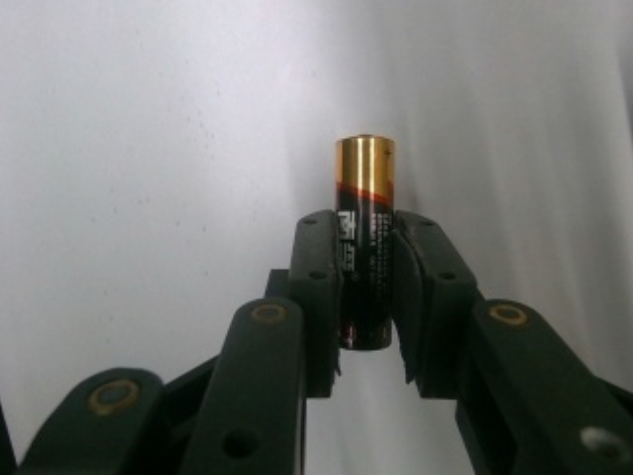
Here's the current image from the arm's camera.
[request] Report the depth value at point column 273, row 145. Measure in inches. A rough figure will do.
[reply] 5
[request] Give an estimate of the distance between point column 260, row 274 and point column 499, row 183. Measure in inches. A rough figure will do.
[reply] 3
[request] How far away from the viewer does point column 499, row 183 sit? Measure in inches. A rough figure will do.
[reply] 5
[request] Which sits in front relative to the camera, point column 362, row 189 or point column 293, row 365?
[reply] point column 293, row 365
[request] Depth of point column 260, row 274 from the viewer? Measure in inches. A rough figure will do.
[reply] 5
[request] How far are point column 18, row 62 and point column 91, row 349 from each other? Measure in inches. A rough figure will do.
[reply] 4
